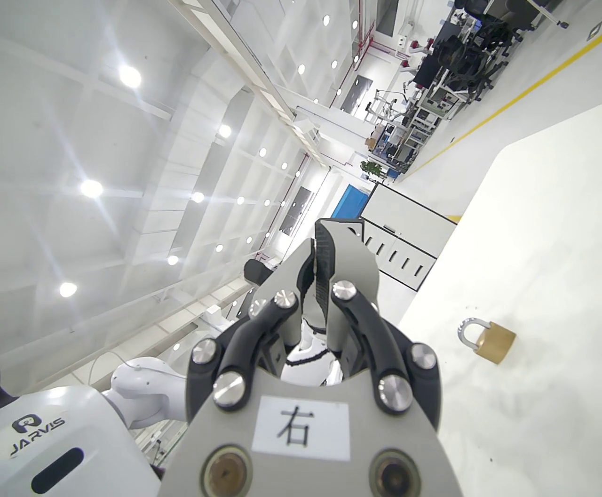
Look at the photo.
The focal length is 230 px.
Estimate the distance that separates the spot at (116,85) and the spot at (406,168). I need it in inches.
228.5

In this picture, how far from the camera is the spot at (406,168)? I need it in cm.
571.7

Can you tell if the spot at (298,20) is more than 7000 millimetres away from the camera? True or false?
False.

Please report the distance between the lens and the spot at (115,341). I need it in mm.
3729

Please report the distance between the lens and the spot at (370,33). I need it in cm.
582.5

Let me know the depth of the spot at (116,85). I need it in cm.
230.8

